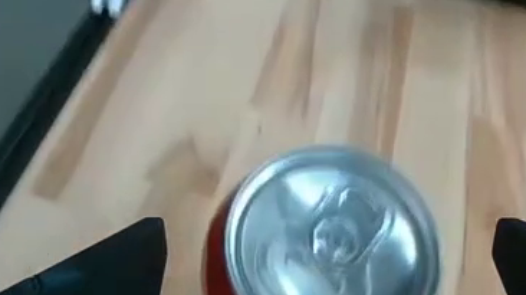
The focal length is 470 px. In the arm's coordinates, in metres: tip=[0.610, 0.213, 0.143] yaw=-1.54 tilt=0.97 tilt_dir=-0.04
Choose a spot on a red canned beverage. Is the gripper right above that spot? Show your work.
Red canned beverage: at (321, 269)
Spot straight below the gripper: (339, 249)
Offset right in the image: about -0.004 m
Offset up in the image: about -0.005 m
Image right, in the arm's axes = (cos(yaw), sin(yaw)) = (cos(-1.54), sin(-1.54)) = (0.031, -1.000)
Image up, in the arm's axes = (-sin(yaw), cos(yaw)) = (1.000, 0.031)
Move = offset right * image right + offset up * image up = -0.004 * (0.031, -1.000) + (-0.005) * (1.000, 0.031) = (-0.005, 0.004) m
New position = tip + move = (0.610, 0.213) + (-0.005, 0.004) = (0.605, 0.217) m
Distance to move = sqrt((-0.005)^2 + 0.004^2) = 0.006 m
Lined up (within 0.02 m)? 0.006 < 0.02, so yes
